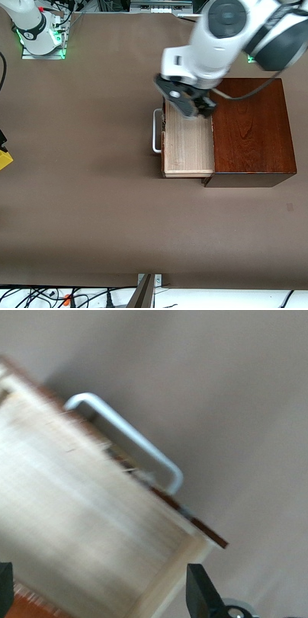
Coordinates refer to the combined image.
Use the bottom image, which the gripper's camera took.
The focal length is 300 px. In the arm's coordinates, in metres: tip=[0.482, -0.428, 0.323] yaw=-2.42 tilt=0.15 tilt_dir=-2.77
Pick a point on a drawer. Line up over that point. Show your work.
Drawer: at (62, 510)
Going straight down, the gripper lands at: (87, 486)
Error right in the picture ≈ -0.031 m
Error up in the picture ≈ -0.028 m
Picture right, in the arm's axes = (cos(yaw), sin(yaw)) = (cos(-2.42), sin(-2.42)) = (-0.751, -0.661)
Picture up, in the arm's axes = (-sin(yaw), cos(yaw)) = (0.661, -0.751)
Move = error right · picture right + error up · picture up = -0.031 · (-0.751, -0.661) + (-0.028) · (0.661, -0.751) = (0.005, 0.042) m
Target = tip + move = (0.482, -0.428) + (0.005, 0.042) = (0.487, -0.386) m
Length of the move = √(0.005² + 0.042²) = 0.042 m
Already lined up (within 0.02 m)? 0.042 ≥ 0.02, so no
